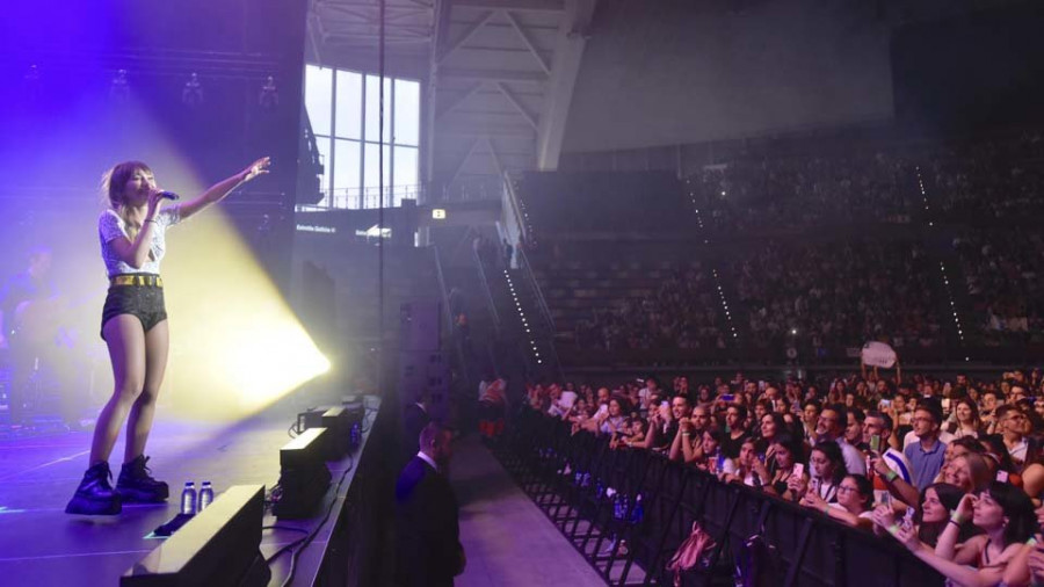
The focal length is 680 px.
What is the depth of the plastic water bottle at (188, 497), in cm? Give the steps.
Edge pixels: (190, 481), (187, 514)
Physical size: about 13.7 cm
Apparent size = sqrt((190 - 187)^2 + (514 - 481)^2) = 33 px
Depth = focal length * physical size / apparent size = 680 * 13.7 / 33 = 282.3 cm
